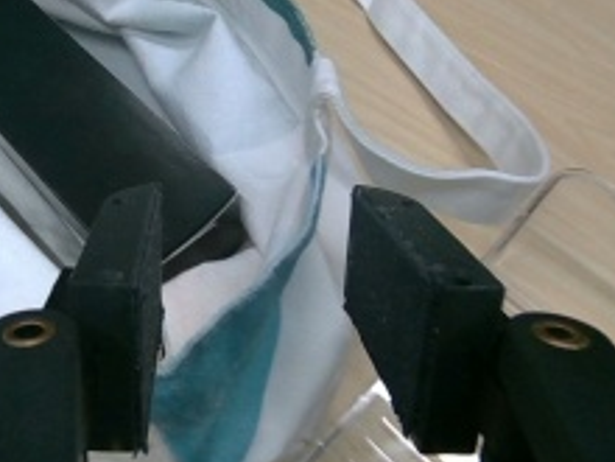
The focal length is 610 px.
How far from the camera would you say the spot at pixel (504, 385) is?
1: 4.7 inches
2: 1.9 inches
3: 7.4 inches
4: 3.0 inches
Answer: 4
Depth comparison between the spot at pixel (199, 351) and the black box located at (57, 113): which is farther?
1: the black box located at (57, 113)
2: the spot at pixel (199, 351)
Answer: 1
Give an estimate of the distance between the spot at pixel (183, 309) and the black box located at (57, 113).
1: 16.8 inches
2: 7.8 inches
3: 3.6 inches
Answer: 3
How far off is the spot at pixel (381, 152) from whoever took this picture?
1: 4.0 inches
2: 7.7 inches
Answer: 2
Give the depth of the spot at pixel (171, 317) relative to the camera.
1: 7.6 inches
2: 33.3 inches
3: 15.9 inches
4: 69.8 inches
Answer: 1
